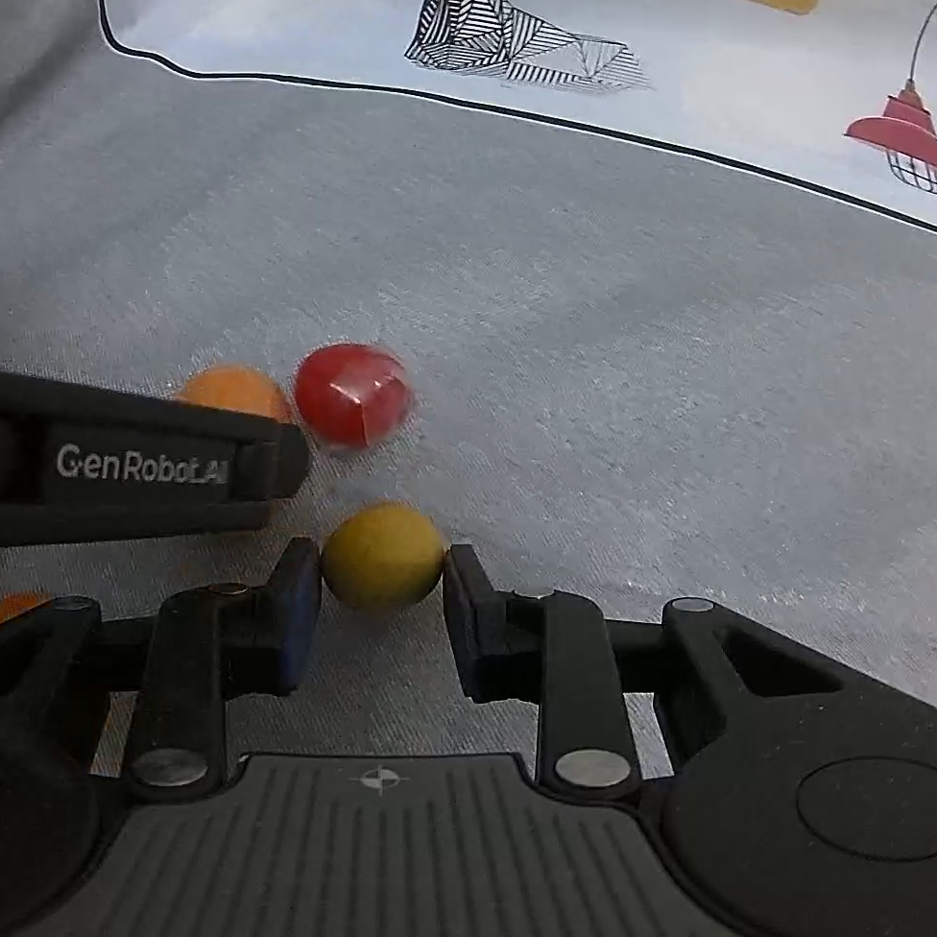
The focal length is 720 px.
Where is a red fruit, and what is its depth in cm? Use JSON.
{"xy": [353, 395], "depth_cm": 20.0}
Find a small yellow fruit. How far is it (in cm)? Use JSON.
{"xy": [380, 560], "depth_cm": 13.5}
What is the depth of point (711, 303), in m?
0.24
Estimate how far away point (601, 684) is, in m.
0.07
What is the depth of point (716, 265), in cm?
24.9
